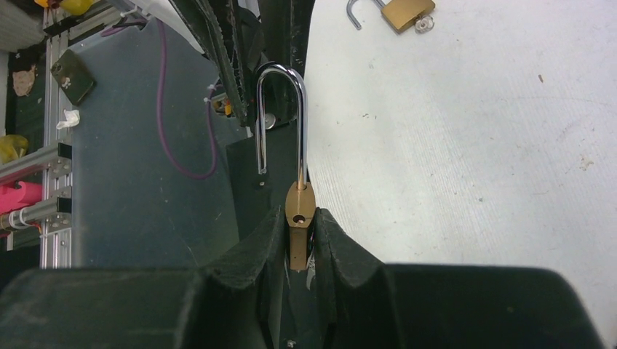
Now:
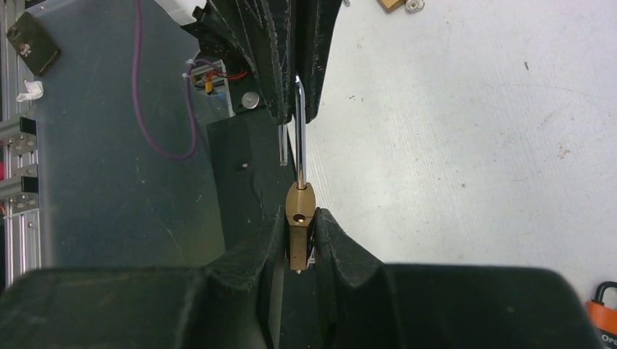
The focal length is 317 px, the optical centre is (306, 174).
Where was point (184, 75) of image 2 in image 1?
[205, 100]
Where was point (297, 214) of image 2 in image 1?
[297, 215]
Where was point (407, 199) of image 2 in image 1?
[423, 215]
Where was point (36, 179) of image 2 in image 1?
[69, 200]
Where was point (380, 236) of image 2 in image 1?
[396, 253]
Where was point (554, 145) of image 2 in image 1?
[575, 156]
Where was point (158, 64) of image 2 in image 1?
[182, 90]
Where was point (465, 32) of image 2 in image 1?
[476, 48]
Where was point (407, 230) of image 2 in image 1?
[424, 246]
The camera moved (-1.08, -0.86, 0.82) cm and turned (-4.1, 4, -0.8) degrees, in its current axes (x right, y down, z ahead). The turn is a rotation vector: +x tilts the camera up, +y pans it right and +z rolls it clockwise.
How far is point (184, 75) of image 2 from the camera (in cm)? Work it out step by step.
Match in image 1: (205, 100)
Lens distortion: small
Corrected for the turn = (205, 100) rotated by (4.1, -4, 0.8) degrees = (179, 72)
Disparity in x = 179 - 184 = -5 px, too small to triangulate
Depth by eye ≈ 55.4 cm
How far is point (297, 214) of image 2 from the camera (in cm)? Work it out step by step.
Match in image 1: (297, 215)
Lens distortion: small
Corrected for the turn = (297, 215) rotated by (4.1, -4, 0.8) degrees = (274, 192)
Disparity in x = 274 - 297 = -23 px
Pixels from centre = 274 - 306 = -32 px
Depth = (focal length * move right - pixels from centre * move ahead) / disparity = (317 * (-1.08) - (-32) * 0.82) / (-23) = (-342.36 - (-26.24)) / (-23) = -316.12 / (-23) = 13.7 cm
